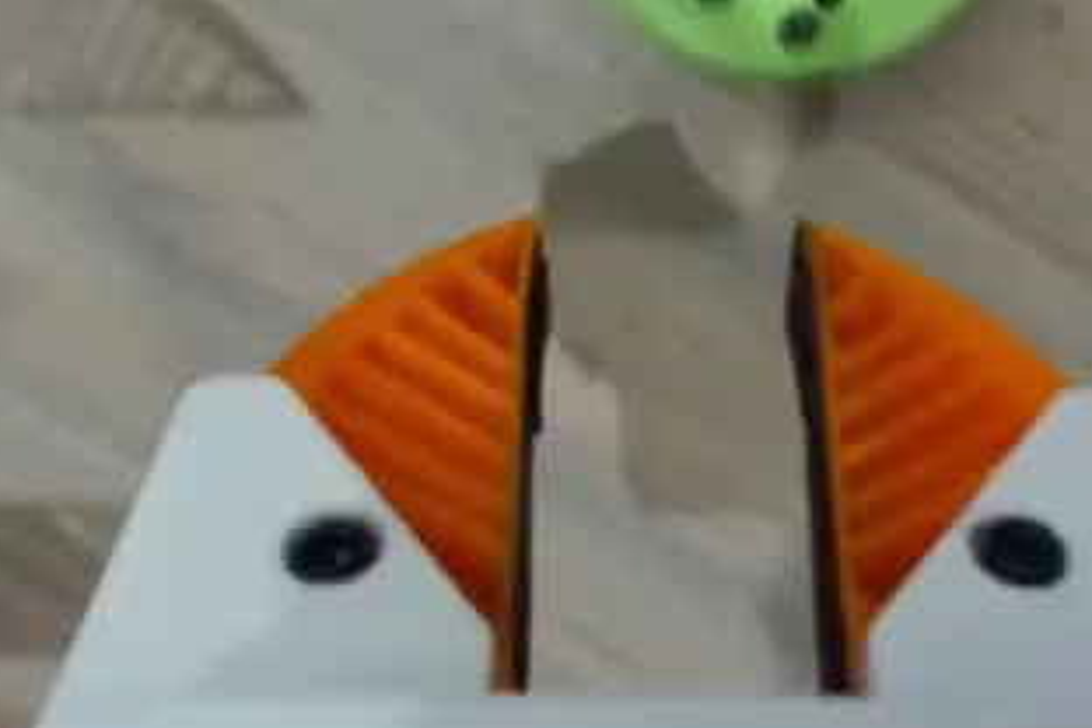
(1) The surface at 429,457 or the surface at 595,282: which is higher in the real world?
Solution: surface at 429,457
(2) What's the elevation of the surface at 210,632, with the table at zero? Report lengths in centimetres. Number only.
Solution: 19.1
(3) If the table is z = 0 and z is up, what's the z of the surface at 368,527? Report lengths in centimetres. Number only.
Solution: 17.4
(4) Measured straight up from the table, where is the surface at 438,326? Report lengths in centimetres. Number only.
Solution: 14.1
